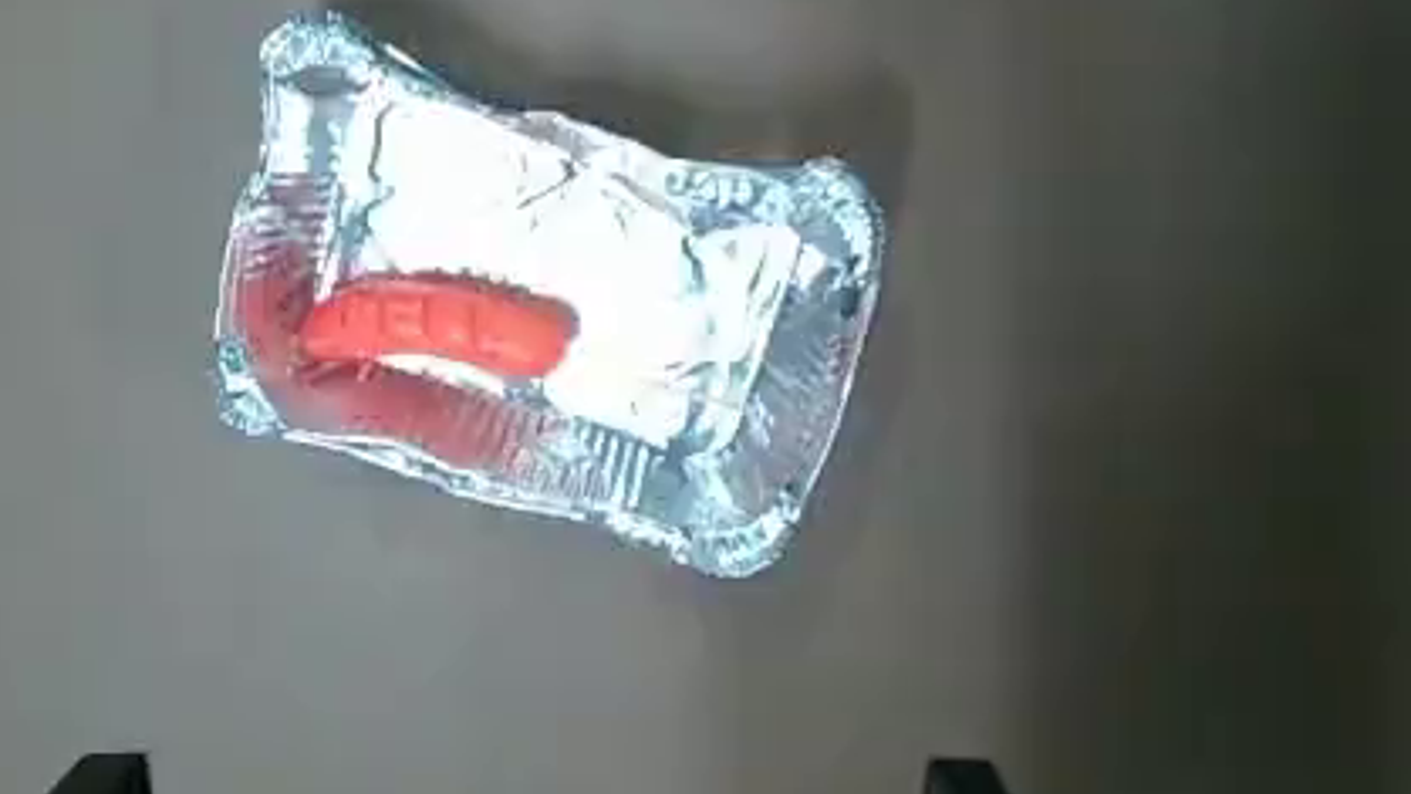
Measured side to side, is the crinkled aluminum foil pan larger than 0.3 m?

no

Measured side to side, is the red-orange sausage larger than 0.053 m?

no

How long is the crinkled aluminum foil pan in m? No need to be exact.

0.23

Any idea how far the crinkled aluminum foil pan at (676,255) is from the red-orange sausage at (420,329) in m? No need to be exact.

0.10

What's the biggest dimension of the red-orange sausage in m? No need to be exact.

0.10

